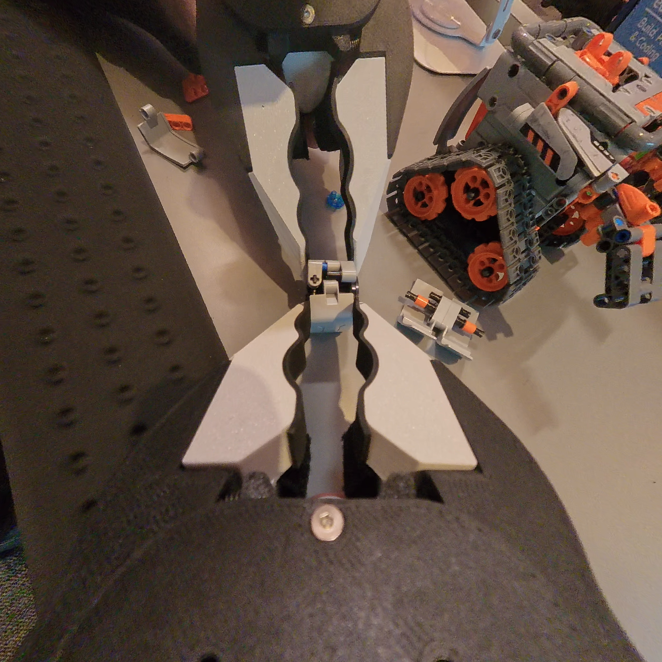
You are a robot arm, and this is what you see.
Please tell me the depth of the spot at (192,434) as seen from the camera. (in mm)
Approximately 69 mm.
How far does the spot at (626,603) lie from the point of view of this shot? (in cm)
About 16.5 cm from the camera.
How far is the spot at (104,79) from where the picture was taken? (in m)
The spot at (104,79) sits about 0.220 m away.
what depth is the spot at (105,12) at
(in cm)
25.7 cm or so.
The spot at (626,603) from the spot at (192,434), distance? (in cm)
Best guess: 26.8 cm.
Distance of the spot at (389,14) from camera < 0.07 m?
no
